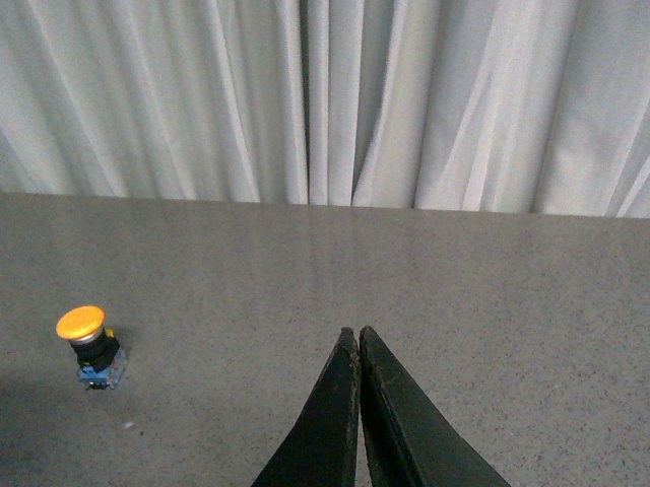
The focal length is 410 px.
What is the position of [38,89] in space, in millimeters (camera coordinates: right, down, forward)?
(-481, -266, 671)

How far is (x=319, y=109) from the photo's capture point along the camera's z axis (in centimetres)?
58.3

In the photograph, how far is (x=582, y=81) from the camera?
51.2 centimetres

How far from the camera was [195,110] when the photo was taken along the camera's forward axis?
25.82 inches

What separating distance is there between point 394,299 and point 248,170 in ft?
1.16

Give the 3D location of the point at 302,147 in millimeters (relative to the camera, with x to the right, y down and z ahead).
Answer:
(-36, -159, 636)

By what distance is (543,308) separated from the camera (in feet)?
1.46

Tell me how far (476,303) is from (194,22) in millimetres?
538

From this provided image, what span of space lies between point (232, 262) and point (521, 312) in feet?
1.19

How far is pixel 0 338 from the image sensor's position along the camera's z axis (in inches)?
17.00

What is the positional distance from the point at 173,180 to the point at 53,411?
448mm

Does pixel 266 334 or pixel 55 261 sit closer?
pixel 266 334

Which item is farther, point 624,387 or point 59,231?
point 59,231

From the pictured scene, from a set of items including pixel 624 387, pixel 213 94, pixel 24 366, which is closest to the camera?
pixel 624 387

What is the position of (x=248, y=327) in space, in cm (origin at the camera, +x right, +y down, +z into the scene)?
(-8.3, 8.5, 43.6)

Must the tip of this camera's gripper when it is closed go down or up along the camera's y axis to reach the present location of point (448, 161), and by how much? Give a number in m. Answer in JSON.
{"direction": "up", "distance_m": 0.147}

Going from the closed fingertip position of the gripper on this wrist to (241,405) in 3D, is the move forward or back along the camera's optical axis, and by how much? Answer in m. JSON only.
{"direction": "forward", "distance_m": 0.251}

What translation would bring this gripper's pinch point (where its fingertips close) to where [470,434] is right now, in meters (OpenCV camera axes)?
(0.108, 0.127, 0.220)

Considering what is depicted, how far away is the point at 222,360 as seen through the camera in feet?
1.30

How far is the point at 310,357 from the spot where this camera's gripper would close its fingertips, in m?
0.31

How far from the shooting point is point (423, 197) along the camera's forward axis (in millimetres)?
641

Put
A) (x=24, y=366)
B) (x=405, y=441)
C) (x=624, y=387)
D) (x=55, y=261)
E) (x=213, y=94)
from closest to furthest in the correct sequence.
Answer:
(x=405, y=441) < (x=624, y=387) < (x=24, y=366) < (x=55, y=261) < (x=213, y=94)

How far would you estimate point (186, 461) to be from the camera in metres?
0.31

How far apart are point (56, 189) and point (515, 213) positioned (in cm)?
82.6

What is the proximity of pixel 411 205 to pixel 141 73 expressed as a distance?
0.47m

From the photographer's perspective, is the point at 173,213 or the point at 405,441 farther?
the point at 173,213

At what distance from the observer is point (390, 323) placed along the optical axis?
436 mm
